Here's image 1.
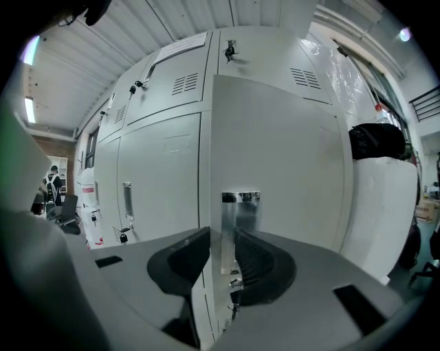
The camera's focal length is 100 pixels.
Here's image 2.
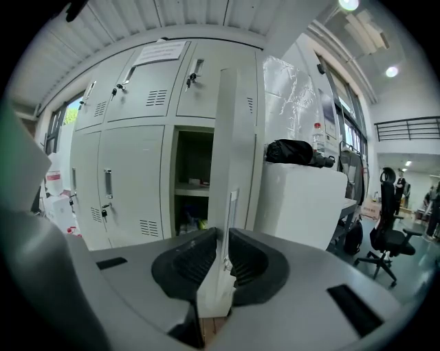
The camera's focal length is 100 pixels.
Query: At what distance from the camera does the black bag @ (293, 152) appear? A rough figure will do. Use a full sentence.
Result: As far as I can tell, the black bag @ (293, 152) is 305 millimetres from the camera.
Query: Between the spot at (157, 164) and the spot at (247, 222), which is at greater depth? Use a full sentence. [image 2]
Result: From the camera's viewpoint, the farther of the spot at (157, 164) and the spot at (247, 222) is the spot at (247, 222).
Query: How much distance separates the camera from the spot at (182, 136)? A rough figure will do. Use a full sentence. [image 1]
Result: From the lens, the spot at (182, 136) is about 196 millimetres away.
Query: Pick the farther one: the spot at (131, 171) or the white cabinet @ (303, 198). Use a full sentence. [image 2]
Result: Of the spot at (131, 171) and the white cabinet @ (303, 198), the one farther from the camera is the white cabinet @ (303, 198).
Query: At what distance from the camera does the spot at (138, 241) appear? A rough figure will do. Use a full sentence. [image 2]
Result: The camera sees the spot at (138, 241) at a depth of 302 millimetres.
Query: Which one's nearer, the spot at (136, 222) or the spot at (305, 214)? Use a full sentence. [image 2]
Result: Of the spot at (136, 222) and the spot at (305, 214), the camera is closer to the spot at (136, 222).
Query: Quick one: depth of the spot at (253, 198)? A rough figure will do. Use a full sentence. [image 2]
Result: Measured from the camera, the spot at (253, 198) is 337 millimetres away.
